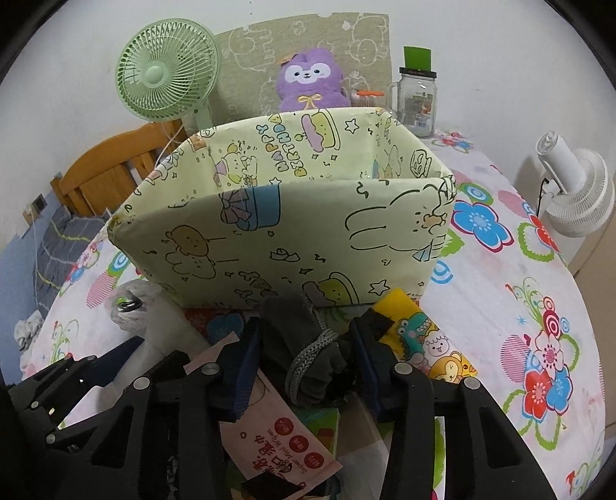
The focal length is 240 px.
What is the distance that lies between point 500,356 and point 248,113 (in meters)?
0.661

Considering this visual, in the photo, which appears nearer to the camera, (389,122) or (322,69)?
(389,122)

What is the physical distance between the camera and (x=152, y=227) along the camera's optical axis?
0.334 feet

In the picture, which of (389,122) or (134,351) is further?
(389,122)

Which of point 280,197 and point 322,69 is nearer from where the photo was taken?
point 280,197

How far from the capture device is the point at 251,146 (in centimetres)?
21.3

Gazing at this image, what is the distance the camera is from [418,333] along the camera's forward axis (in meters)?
0.117

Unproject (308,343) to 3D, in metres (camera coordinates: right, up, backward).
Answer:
(0.001, -0.036, -0.102)

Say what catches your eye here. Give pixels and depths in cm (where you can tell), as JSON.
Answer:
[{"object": "dark grey glove", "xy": [303, 343], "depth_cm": 10.2}, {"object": "yellow cartoon-print packet", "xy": [420, 339], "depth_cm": 11.5}, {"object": "pink wipes packet", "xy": [277, 435], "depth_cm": 8.5}, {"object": "yellow-green fabric box", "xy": [285, 239], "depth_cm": 11.2}, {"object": "white fan", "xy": [578, 189]}, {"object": "glass jar", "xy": [416, 100]}]

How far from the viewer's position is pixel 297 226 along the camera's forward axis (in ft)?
0.345

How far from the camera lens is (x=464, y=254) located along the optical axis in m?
0.180

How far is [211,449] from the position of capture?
0.043 meters

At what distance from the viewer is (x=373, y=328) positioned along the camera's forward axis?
12.4 centimetres

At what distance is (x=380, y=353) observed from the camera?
86mm

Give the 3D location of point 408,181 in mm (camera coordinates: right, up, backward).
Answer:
(43, 35, -89)

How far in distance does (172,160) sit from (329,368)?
0.199 m

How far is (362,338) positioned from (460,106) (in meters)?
0.634

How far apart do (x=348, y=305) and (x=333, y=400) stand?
7.6cm
